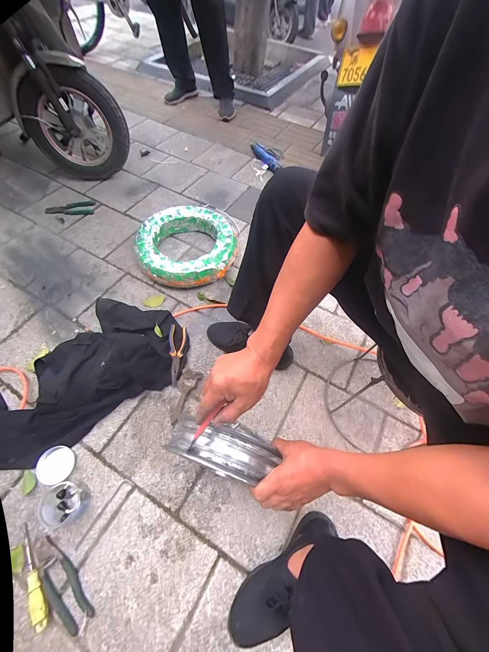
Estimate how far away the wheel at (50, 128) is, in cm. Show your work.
Edges: (77, 67), (78, 179)
Actual size parallel to the image plane ≈ 44.8 cm
Size in pixels = √((78 − 77)² + (179 − 67)²) = 112 px
Focal length ≈ 260 px
Distance from the camera = focal length × actual size / size in pixels = 260 × 44.8 / 112 = 104.0 cm
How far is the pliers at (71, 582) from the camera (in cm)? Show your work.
Edges: (46, 535), (77, 635)
Actual size parallel to the image plane ≈ 21.8 cm
Size in pixels = √((77 − 46)² + (635 − 535)²) = 105 px
Distance from the camera = focal length × actual size / size in pixels = 260 × 21.8 / 105 = 54.0 cm
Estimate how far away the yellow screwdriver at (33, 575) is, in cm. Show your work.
Edges: (25, 523), (41, 632)
Actual size parallel to the image plane ≈ 23.0 cm
Size in pixels = √((41 − 25)² + (632 − 523)²) = 110 px
Distance from the camera = focal length × actual size / size in pixels = 260 × 23.0 / 110 = 54.4 cm
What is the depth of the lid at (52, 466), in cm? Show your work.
Edges: (35, 466), (75, 466)
Actual size parallel to the image plane ≈ 9.7 cm
Size in pixels = 75 − 35 = 40 px
Distance from the camera = focal length × actual size / size in pixels = 260 × 9.7 / 40 = 63.0 cm
